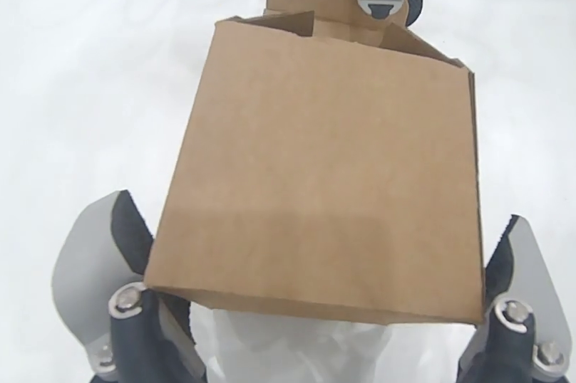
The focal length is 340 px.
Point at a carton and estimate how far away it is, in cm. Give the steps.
Position in the image: (328, 176)
Edges: (185, 134), (477, 160)
Size in the image = sqrt((477 - 185)^2 + (160 - 134)^2) = 293 px
Real size: about 8.3 cm
Depth = focal length * real size / size in the image = 340 * 8.3 / 293 = 9.6 cm
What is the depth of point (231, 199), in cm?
8.7
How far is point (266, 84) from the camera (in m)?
0.100
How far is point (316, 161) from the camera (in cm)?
9.1
